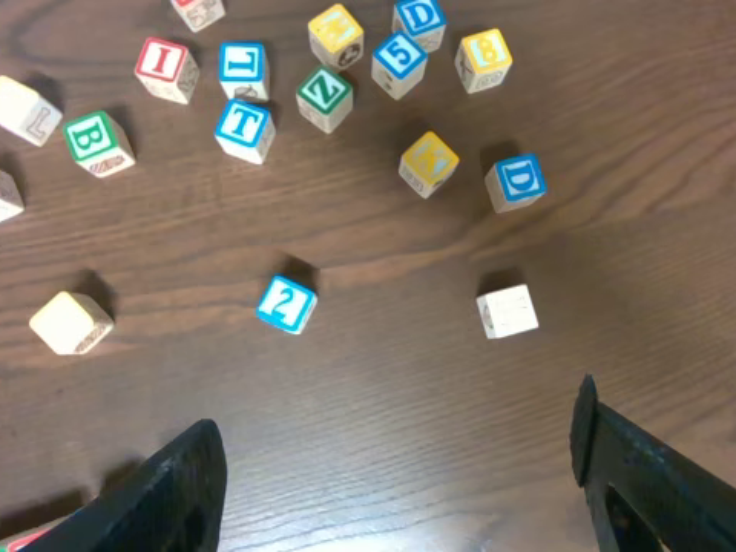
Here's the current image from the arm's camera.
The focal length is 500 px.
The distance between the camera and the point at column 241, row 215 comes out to 37 centimetres.
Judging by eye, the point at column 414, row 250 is 37 centimetres from the camera.
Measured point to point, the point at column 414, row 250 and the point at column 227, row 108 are 16 centimetres apart.
